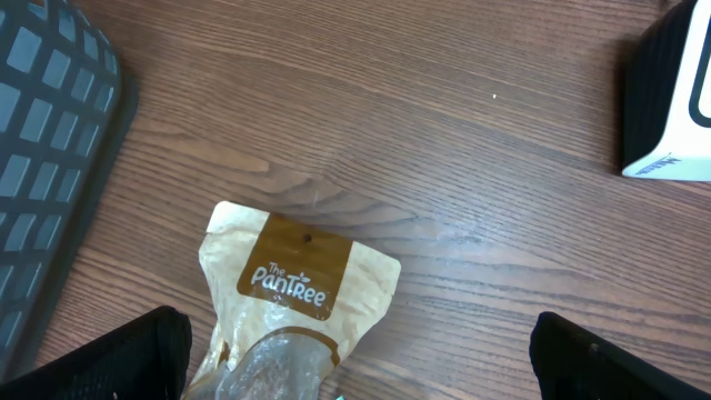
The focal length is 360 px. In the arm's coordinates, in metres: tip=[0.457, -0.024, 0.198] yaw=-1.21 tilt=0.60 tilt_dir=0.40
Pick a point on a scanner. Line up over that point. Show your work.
Scanner: pixel (672, 99)
Spot straight below the gripper: (361, 280)
Error right in the image ~ 0.204 m
Error up in the image ~ 0.123 m
Image right, in the arm's axes = (cos(yaw), sin(yaw)) = (cos(-1.21), sin(-1.21)) = (0.353, -0.936)
Image up, in the arm's axes = (-sin(yaw), cos(yaw)) = (0.936, 0.353)
Move = error right * image right + error up * image up = 0.204 * (0.353, -0.936) + 0.123 * (0.936, 0.353) = (0.187, -0.148) m
Goal = tip + move = (0.457, -0.024) + (0.187, -0.148) = (0.644, -0.172) m
Length of the move = sqrt(0.187**2 + (-0.148)**2) = 0.238 m
Lined up already (within 0.02 m)? 0.238 >= 0.02, so no
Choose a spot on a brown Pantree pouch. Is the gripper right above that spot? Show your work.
Brown Pantree pouch: pixel (294, 295)
Spot straight below the gripper: (361, 280)
Error right in the image ~ -0.046 m
Error up in the image ~ -0.008 m
Image right, in the arm's axes = (cos(yaw), sin(yaw)) = (cos(-1.21), sin(-1.21)) = (0.353, -0.936)
Image up, in the arm's axes = (-sin(yaw), cos(yaw)) = (0.936, 0.353)
Move = error right * image right + error up * image up = -0.046 * (0.353, -0.936) + (-0.008) * (0.936, 0.353) = (-0.024, 0.040) m
Goal = tip + move = (0.457, -0.024) + (-0.024, 0.040) = (0.433, 0.016) m
Length of the move = sqrt((-0.024)**2 + 0.040**2) = 0.047 m
Lined up (within 0.02 m)? 0.047 >= 0.02, so no
